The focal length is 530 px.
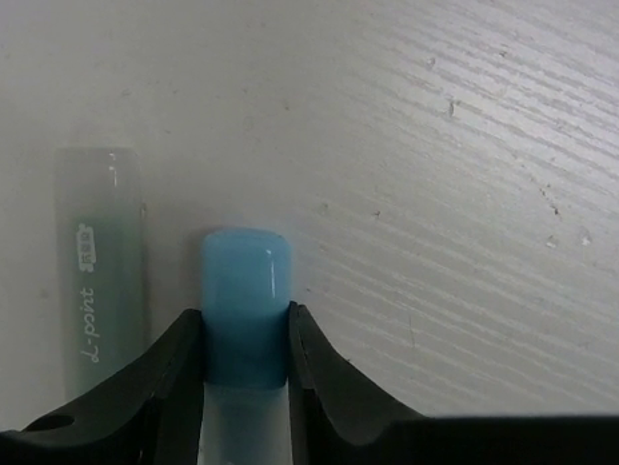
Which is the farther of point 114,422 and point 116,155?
point 116,155

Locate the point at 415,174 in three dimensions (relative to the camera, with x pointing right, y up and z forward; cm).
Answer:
(2.8, 1.6, 14.5)

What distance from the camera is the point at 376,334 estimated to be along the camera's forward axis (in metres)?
0.150

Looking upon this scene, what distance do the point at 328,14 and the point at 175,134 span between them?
2.05 inches

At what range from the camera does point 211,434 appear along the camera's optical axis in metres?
0.140

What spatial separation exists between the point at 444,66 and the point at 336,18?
31 millimetres

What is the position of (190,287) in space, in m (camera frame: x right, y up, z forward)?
(-0.035, -0.016, 0.150)

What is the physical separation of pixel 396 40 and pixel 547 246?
0.223 ft

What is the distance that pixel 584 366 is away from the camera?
5.88 inches

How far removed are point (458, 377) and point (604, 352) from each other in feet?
0.130

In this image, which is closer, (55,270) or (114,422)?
(114,422)

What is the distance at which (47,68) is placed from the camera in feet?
0.474

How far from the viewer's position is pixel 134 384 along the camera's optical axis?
88 millimetres

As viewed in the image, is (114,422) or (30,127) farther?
(30,127)

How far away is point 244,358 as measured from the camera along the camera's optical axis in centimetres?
13.5

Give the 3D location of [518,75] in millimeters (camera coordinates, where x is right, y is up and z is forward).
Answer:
(54, 40, 142)

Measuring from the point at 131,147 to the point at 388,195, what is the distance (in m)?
0.073

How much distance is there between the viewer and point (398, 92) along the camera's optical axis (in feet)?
0.469

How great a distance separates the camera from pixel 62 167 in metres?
0.147

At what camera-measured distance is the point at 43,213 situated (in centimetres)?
14.9
